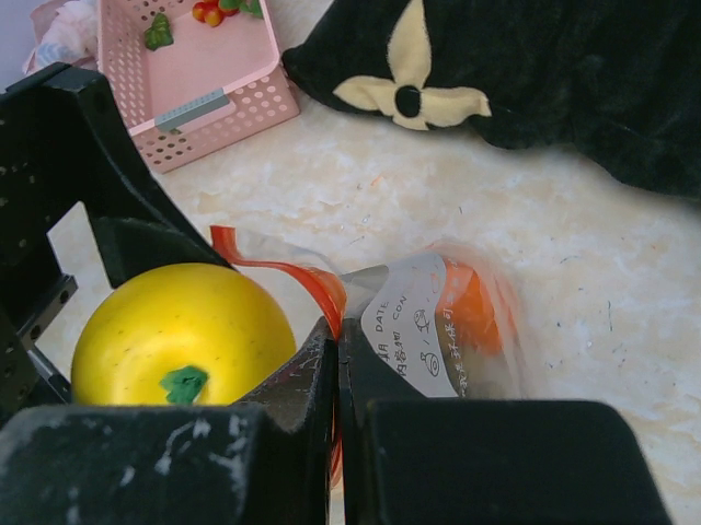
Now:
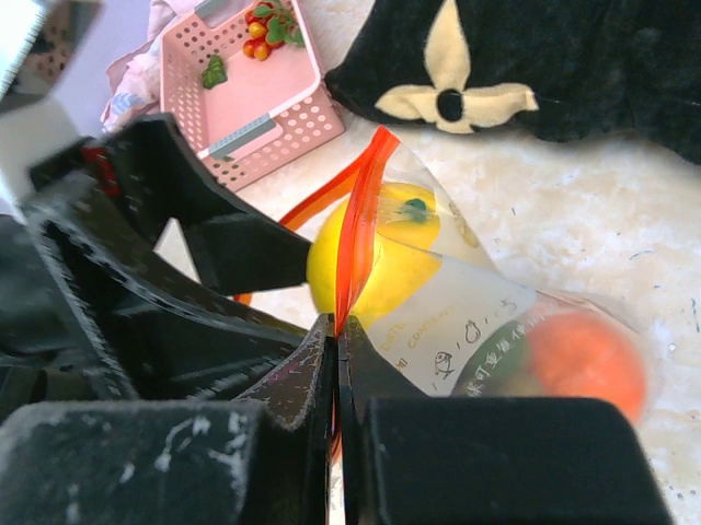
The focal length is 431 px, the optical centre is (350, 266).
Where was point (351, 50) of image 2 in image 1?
[313, 33]
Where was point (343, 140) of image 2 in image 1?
[297, 123]
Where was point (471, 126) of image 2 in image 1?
[426, 124]
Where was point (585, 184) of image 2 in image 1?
[526, 189]
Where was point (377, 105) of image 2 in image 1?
[335, 92]
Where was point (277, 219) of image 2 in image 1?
[225, 198]
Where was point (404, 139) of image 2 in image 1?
[360, 128]
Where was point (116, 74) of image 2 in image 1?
[42, 20]
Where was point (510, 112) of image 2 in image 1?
[465, 114]
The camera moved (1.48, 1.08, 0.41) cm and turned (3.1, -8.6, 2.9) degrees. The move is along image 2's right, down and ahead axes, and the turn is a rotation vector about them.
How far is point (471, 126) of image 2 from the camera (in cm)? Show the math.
Same point in image 1: (426, 124)
Lens distortion: small
Corrected for the turn = (426, 124) rotated by (-3.1, 8.6, -2.9) degrees = (486, 139)
Disparity in x = 486 − 471 = 15 px
Pixels from centre = 486 − 350 = 136 px
Depth = (focal length × move right − pixels from centre × move ahead) / disparity = (431 × 1.48 − 136 × 0.41) / 15 = (637.88 − 55.76) / 15 = 582.12 / 15 = 38.8 cm
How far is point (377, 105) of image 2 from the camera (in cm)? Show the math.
Same point in image 1: (335, 92)
Lens distortion: small
Corrected for the turn = (335, 92) rotated by (-3.1, 8.6, -2.9) degrees = (391, 117)
Disparity in x = 391 − 377 = 14 px
Pixels from centre = 391 − 350 = 41 px
Depth = (focal length × move right − pixels from centre × move ahead) / disparity = (431 × 1.48 − 41 × 0.41) / 14 = (637.88 − 16.81) / 14 = 621.07 / 14 = 44.4 cm
